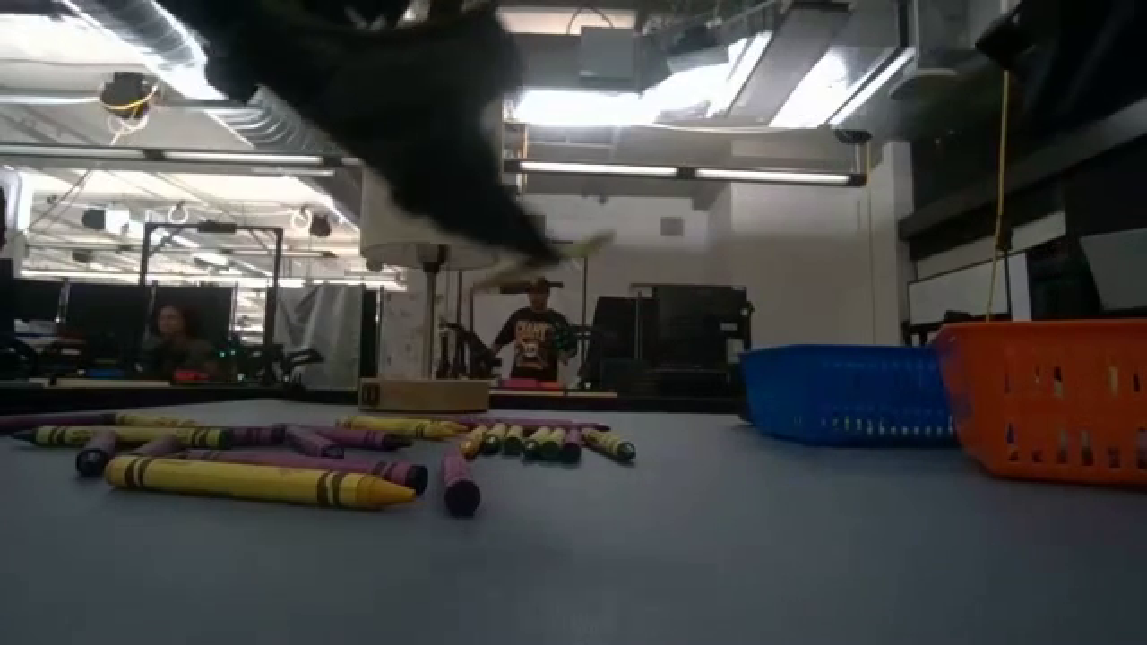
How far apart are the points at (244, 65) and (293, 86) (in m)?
0.04
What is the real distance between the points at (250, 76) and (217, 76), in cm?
2.3
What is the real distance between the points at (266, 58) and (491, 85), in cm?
11.9
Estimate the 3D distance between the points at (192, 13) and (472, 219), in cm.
18.9
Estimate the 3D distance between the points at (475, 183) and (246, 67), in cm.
14.1
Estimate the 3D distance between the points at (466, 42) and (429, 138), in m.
0.07
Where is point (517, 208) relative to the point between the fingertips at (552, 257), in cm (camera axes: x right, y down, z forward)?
-1.9, -2.5, -1.5
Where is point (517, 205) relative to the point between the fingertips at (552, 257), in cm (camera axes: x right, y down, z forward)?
-1.9, -2.7, -1.5
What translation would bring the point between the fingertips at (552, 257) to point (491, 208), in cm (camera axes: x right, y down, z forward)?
-3.3, -2.5, -1.6
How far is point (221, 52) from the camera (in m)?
0.31
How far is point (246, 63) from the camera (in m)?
0.32
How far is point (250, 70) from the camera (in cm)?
32.2
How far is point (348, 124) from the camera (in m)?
0.24
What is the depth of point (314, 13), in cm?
30.8
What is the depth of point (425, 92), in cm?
24.2
